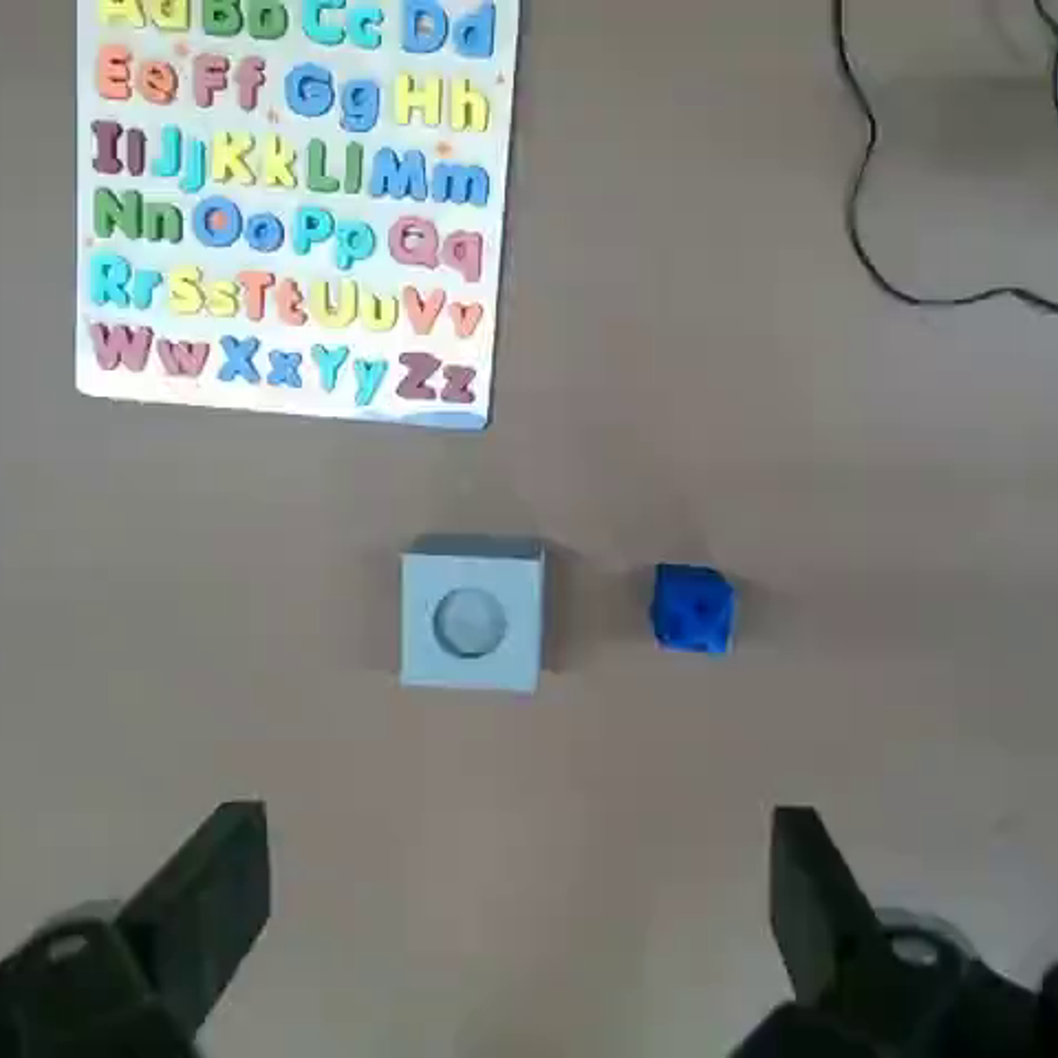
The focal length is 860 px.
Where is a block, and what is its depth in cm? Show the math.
Pixel: (472, 627)
Endpoints: (402, 609), (543, 615)
Size in the image = √((543 - 402)² + (615 - 609)²) = 141 px
Real size ≈ 9.3 cm
Distance from the camera = focal length × real size / size in the image = 860 × 9.3 / 141 = 56.7 cm
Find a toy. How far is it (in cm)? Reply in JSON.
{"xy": [691, 609], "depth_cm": 56.3}
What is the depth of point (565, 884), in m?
0.683
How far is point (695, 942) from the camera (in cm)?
69.0
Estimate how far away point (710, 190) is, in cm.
59.3
